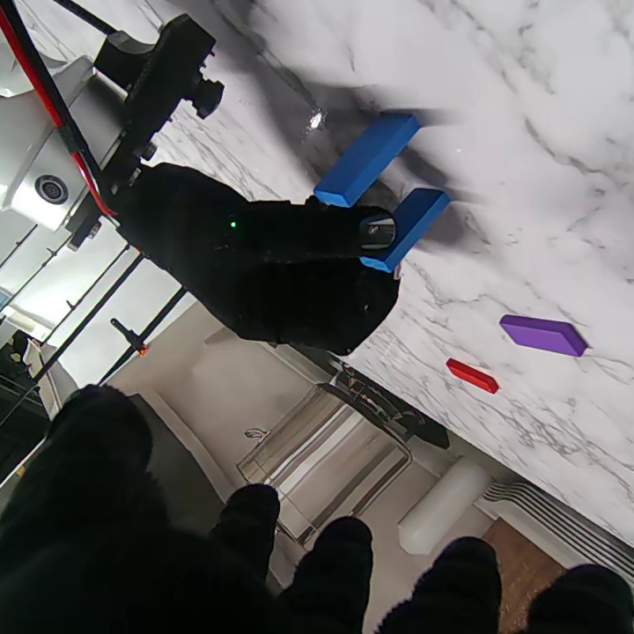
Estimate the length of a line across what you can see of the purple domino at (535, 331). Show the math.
Actual span ~ 4.6 cm
Opposite edges: (501, 325), (586, 342)
Span in the image = sqrt((586 - 501)**2 + (342 - 325)**2) = 87 px
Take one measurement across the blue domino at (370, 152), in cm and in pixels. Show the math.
Actual span ~ 4.6 cm
Opposite edges: (326, 203), (405, 114)
Span in the image = sqrt((405 - 326)**2 + (203 - 114)**2) = 119 px
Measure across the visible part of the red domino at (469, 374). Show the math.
Actual span ~ 4.7 cm
Opposite edges: (446, 363), (498, 388)
Span in the image = sqrt((498 - 446)**2 + (388 - 363)**2) = 58 px
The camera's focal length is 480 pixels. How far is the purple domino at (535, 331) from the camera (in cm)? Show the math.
Distance = focal length * actual span / span in the image = 480 * 4.6 / 87 = 25.4 cm
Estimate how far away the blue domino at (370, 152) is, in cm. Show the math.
Distance = focal length * actual span / span in the image = 480 * 4.6 / 119 = 18.6 cm
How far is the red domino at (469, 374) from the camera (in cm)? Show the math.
Distance = focal length * actual span / span in the image = 480 * 4.7 / 58 = 38.9 cm
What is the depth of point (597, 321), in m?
0.216
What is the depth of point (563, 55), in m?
0.125
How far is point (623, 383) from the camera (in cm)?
24.6
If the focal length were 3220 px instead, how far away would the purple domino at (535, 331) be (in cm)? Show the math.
Distance = focal length * actual span / span in the image = 3220 * 4.6 / 87 = 170.3 cm
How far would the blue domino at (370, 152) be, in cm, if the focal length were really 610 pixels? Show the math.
Distance = focal length * actual span / span in the image = 610 * 4.6 / 119 = 23.6 cm
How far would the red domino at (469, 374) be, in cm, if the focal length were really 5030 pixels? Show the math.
Distance = focal length * actual span / span in the image = 5030 * 4.7 / 58 = 407.6 cm
